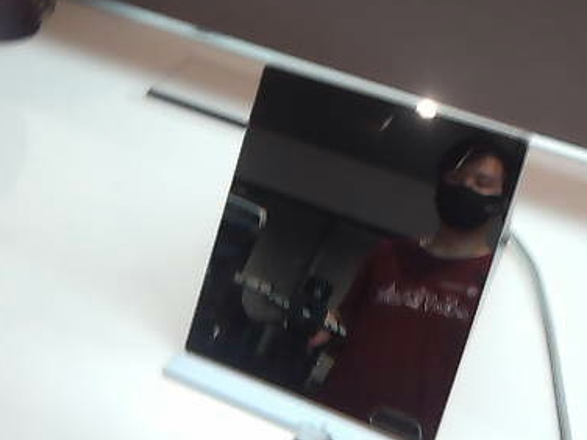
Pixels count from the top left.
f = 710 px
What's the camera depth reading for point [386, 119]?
48.2 centimeters

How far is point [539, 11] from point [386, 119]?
27.1 centimeters

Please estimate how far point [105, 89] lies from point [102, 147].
11.4 centimeters

